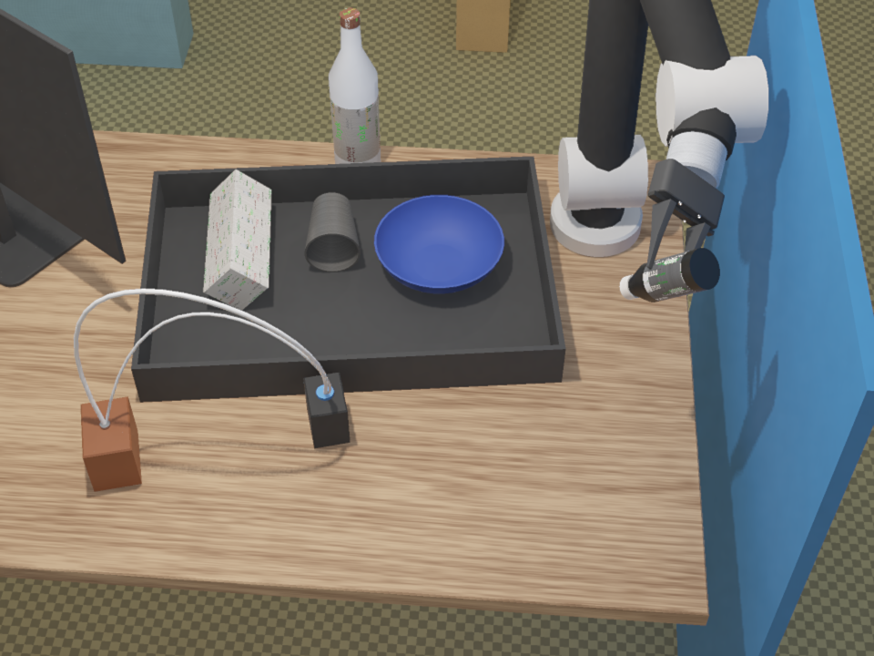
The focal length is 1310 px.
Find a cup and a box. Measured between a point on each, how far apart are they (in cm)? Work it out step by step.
Cup: at (331, 247), depth ≈ 203.5 cm
Box: at (238, 240), depth ≈ 193.3 cm
Offset in the image plane ≈ 13.0 cm
Depth offset = 203.5 − 193.3 = 10.2 cm
Distance = √(offset in the image plane² + depth offset²) = √(13.0² + 10.2²) = 16.5 cm
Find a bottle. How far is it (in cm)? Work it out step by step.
Location: (673, 276)
Edge pixels: (664, 257), (674, 297)
Size in pixels = √((674 − 664)² + (297 − 257)²) = 41 px
Physical size ≈ 4.9 cm
Distance = focal length × physical size ÷ size in pixels = 1310 × 4.9 ÷ 41 = 156.6 cm
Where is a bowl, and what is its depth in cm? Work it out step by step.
Location: (439, 243)
Edge pixels: (374, 244), (503, 244)
Size in pixels = 503 − 374 = 129 px
Physical size ≈ 19.7 cm
Distance = focal length × physical size ÷ size in pixels = 1310 × 19.7 ÷ 129 = 200.1 cm
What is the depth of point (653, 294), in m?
1.592
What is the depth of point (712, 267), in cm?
155.2
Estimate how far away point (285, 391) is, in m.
1.852
